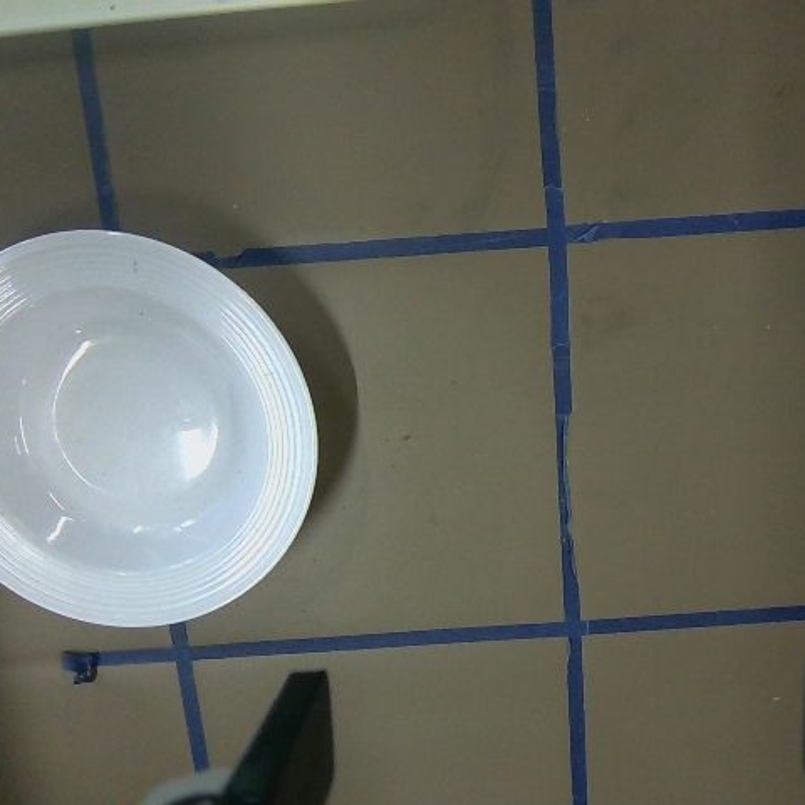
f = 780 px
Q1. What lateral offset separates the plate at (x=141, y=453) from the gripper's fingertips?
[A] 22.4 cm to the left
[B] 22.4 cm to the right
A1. A

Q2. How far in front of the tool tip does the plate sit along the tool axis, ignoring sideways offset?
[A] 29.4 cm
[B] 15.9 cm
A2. A

